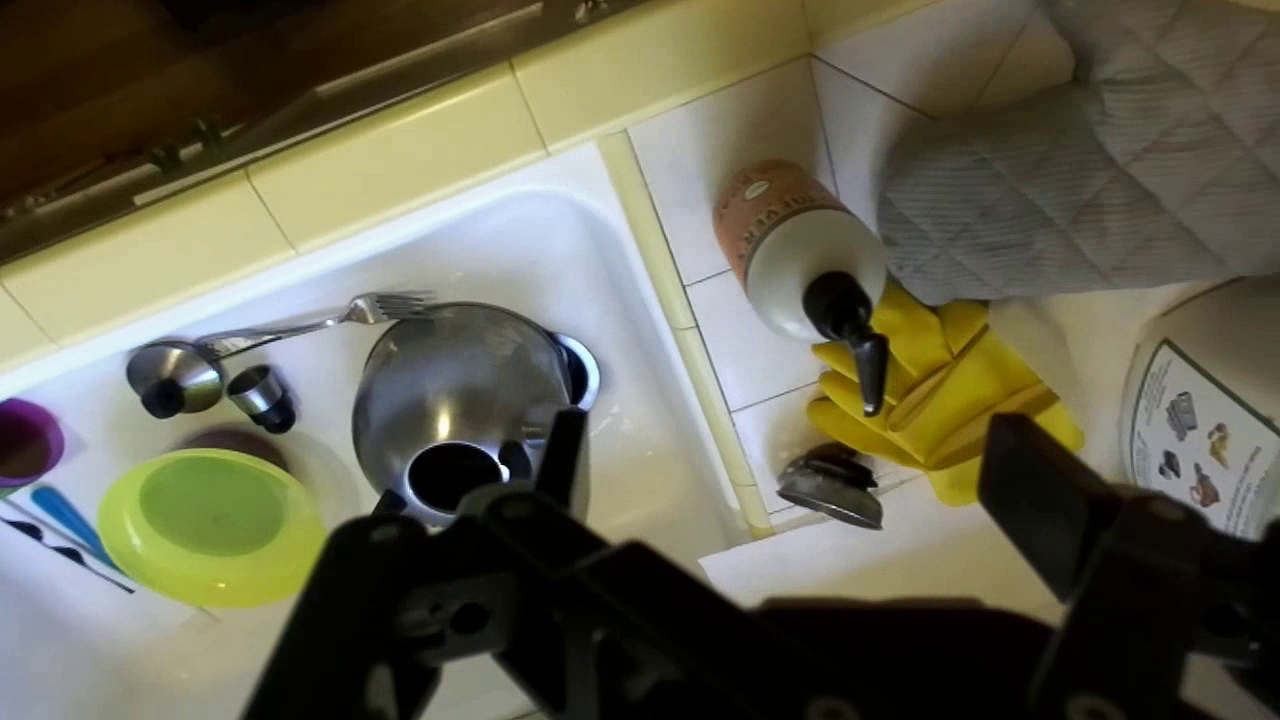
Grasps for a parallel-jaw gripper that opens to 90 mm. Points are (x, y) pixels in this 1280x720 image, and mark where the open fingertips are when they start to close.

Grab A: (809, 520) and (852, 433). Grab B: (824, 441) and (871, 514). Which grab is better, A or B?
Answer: B

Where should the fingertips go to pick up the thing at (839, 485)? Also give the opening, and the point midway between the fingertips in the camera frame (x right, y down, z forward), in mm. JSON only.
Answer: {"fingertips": [[780, 511], [880, 460]], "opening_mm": 81, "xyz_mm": [135, 90, 536]}

